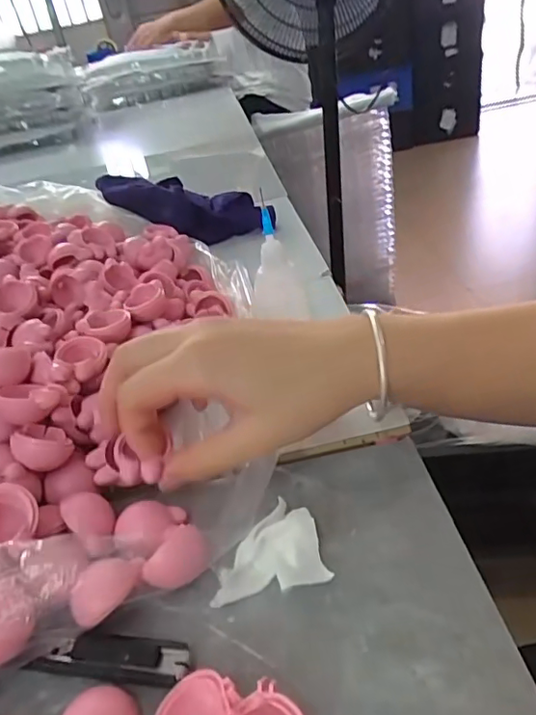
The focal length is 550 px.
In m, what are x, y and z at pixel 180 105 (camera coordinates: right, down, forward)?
(-0.228, -0.658, 1.441)

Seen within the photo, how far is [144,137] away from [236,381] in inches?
55.40

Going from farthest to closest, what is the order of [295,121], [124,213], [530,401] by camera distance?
1. [295,121]
2. [124,213]
3. [530,401]

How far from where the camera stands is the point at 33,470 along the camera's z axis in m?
0.267

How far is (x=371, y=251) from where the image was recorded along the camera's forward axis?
1.812 meters

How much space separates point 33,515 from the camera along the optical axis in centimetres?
23.8

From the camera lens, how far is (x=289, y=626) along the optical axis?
21.9 cm

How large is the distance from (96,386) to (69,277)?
0.364ft

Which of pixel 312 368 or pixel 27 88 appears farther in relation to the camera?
pixel 27 88

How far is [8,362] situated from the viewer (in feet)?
0.956

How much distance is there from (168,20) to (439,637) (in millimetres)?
1750

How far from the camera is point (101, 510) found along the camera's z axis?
261mm

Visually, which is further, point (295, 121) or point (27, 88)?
point (295, 121)

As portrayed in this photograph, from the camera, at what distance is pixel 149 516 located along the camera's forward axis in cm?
26.0

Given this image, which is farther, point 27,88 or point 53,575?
point 27,88

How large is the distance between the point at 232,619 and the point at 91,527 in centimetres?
7.6

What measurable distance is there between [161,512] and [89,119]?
1.344m

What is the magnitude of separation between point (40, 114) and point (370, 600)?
1254 mm

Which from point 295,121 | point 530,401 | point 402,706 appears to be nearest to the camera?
point 402,706

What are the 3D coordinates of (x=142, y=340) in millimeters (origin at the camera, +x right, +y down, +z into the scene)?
(-61, -8, 269)

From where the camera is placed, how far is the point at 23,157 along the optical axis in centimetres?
118.3

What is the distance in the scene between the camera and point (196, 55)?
56.58 inches

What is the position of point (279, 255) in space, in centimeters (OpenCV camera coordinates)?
(0.7, -6.7, 36.6)
